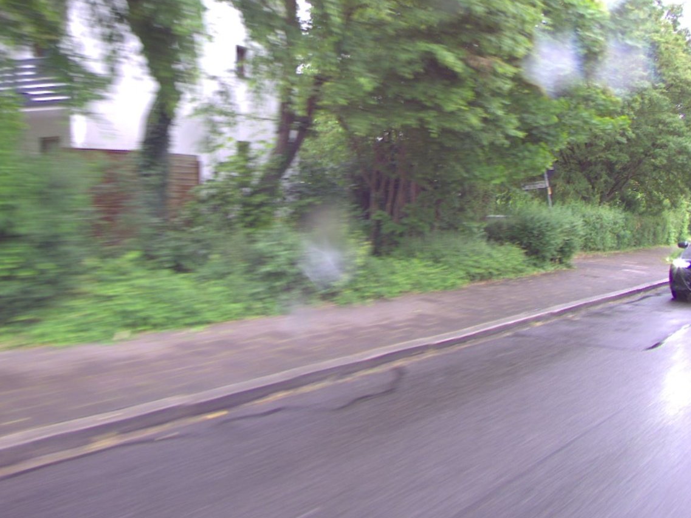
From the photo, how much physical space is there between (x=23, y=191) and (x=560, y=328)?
7.31 meters

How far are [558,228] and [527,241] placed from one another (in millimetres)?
837

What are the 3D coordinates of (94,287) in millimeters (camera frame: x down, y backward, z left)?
(321, -6460, 2810)

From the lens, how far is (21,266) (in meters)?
5.60

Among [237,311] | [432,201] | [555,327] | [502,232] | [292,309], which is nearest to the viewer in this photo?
[237,311]

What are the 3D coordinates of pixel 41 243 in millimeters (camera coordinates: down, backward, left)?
(-135, -5720, 3075)

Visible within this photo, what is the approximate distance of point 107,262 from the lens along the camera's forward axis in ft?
22.9

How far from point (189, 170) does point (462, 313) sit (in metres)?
6.63

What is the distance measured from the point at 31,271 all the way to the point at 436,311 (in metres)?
5.88

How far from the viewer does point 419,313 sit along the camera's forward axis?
9264 mm

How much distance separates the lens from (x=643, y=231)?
33.6 meters

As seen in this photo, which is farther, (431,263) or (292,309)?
(431,263)

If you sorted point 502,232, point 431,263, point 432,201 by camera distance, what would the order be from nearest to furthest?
point 431,263 → point 432,201 → point 502,232

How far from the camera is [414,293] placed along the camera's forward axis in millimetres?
10969

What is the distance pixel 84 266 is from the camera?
6.89 m

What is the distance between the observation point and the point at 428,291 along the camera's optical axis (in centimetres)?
1139

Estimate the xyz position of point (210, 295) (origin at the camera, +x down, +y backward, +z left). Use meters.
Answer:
(0.46, -7.74, 1.76)

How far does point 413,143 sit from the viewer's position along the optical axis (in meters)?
11.7

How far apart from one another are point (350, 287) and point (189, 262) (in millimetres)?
2616

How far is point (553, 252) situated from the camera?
674 inches

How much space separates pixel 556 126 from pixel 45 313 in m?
12.1

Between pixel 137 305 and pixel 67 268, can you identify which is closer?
pixel 137 305

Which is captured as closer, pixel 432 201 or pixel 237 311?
pixel 237 311
